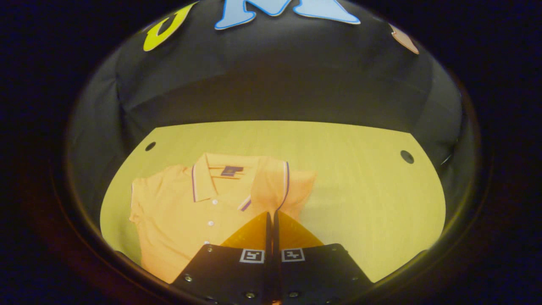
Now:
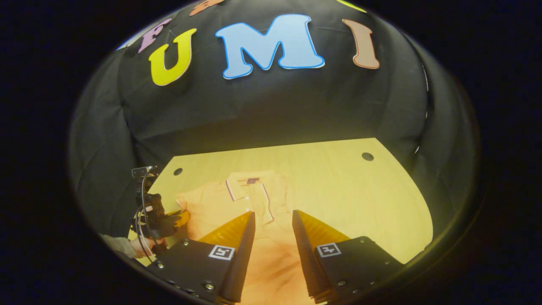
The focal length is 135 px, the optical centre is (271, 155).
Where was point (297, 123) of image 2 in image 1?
[315, 90]
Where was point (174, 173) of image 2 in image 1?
[146, 149]
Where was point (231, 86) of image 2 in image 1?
[223, 36]
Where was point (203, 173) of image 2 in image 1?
[174, 151]
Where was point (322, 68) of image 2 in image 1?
[356, 25]
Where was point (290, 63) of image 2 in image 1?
[310, 11]
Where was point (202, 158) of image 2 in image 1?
[182, 132]
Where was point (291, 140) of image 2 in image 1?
[304, 116]
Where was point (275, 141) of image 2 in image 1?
[280, 115]
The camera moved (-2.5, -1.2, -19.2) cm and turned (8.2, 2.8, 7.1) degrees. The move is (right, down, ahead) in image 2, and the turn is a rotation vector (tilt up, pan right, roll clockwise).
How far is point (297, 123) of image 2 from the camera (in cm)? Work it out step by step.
Same point in image 1: (315, 90)
Lens distortion: too large to triangulate
Depth by eye ~ 53.7 cm
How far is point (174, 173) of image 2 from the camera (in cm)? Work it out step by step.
Same point in image 1: (146, 149)
Lens distortion: too large to triangulate
Depth by eye ~ 52.5 cm
